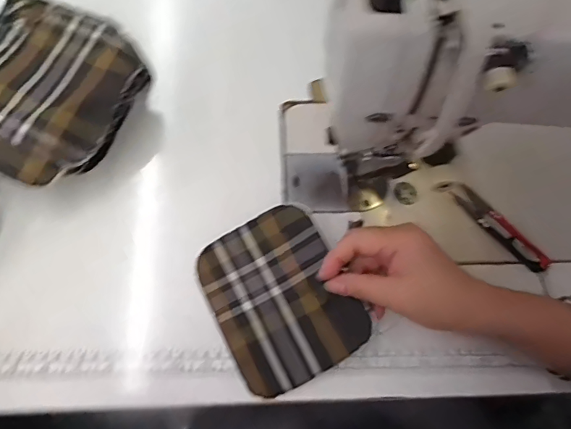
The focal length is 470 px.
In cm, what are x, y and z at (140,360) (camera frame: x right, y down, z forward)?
(-11.7, 11.8, 37.7)

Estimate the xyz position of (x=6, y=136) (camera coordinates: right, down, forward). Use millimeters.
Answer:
(-237, -66, 395)

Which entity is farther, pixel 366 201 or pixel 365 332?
pixel 366 201

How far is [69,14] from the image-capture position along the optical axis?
1.460ft

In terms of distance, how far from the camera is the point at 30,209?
16.86 inches

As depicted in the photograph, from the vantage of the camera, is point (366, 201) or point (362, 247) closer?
point (362, 247)

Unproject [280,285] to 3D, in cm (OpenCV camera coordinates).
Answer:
(-0.4, 6.1, 40.4)

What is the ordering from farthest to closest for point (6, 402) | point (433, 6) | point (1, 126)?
point (1, 126)
point (6, 402)
point (433, 6)

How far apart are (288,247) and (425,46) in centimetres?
20.8

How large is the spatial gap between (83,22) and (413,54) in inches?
13.32

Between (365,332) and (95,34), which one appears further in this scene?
(95,34)

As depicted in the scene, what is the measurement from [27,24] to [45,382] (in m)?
0.326

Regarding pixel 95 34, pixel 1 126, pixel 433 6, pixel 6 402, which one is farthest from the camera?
pixel 95 34

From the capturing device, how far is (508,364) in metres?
0.386

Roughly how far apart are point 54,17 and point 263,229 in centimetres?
28.5

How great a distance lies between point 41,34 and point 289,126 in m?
0.250

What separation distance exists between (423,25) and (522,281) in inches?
10.81

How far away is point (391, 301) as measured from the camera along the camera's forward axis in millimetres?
363

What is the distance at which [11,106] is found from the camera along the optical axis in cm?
40.6

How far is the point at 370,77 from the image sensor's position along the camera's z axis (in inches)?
10.44

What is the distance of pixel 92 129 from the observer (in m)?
0.428

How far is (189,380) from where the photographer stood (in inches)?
14.64

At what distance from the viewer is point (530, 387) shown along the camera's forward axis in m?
0.382
